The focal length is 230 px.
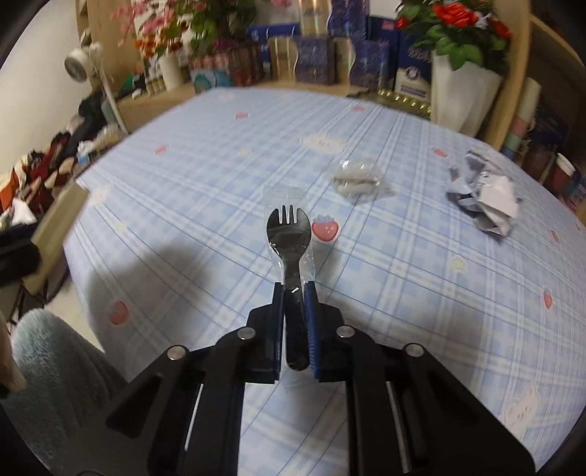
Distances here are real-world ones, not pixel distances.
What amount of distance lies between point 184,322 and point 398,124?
16.67 inches

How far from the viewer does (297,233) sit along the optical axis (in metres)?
0.147

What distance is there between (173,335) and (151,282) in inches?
2.25

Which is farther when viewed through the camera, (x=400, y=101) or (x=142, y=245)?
(x=400, y=101)

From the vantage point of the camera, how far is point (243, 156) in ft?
0.919

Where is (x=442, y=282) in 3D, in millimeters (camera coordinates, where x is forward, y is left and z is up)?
(158, -126, -41)

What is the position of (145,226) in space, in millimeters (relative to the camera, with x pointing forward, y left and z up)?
(213, 166, 10)

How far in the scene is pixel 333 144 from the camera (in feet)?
0.947

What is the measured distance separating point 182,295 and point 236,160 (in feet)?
0.601

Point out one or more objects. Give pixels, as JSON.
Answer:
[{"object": "small clear packet", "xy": [357, 179]}, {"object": "crumpled paper", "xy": [487, 198]}]

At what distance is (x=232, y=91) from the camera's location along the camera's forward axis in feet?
1.665

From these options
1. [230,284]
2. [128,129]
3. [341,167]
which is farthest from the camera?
[128,129]

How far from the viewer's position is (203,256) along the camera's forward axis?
0.186m

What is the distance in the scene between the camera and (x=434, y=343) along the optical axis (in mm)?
128

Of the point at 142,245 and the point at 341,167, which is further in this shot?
the point at 341,167

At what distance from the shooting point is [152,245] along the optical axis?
0.644 feet

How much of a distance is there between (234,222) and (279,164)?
9.7 cm

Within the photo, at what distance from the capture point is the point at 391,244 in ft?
0.607
